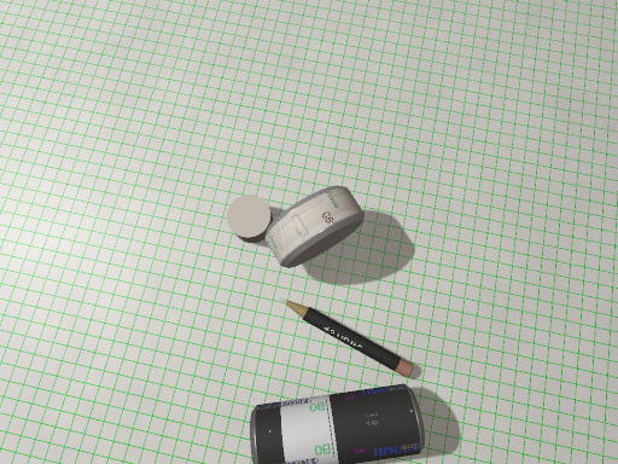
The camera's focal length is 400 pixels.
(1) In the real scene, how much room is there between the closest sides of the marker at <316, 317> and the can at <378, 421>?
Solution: 0.9 cm
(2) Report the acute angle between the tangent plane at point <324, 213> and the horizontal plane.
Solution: 9°
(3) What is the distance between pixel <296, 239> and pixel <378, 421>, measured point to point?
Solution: 15.2 cm
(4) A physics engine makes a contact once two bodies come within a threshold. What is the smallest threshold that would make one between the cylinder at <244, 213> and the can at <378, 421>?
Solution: 14.3 cm
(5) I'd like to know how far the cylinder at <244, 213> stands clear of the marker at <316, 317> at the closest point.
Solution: 5.8 cm
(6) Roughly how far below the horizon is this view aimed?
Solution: 77°
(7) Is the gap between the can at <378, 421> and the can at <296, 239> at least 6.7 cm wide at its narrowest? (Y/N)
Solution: Y
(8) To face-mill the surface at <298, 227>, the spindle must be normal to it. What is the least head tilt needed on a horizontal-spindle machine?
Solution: 68°
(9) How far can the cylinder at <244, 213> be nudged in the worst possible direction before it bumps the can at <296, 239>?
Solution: 0.8 cm
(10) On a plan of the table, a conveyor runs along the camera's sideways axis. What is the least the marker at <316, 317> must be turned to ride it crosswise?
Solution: 60°
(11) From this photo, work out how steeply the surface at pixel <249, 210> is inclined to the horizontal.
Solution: 0°
